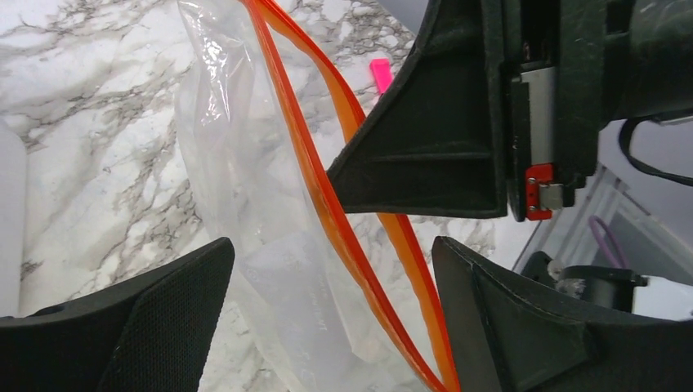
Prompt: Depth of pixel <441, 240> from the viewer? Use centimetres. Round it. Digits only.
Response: 14

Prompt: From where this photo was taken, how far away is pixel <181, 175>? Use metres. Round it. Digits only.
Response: 0.38

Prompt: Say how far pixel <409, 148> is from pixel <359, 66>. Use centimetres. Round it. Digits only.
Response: 41

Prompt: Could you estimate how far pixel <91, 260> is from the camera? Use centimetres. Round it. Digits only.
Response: 33

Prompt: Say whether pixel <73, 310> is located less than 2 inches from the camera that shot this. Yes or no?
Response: No

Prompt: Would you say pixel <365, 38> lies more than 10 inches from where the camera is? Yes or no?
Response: Yes

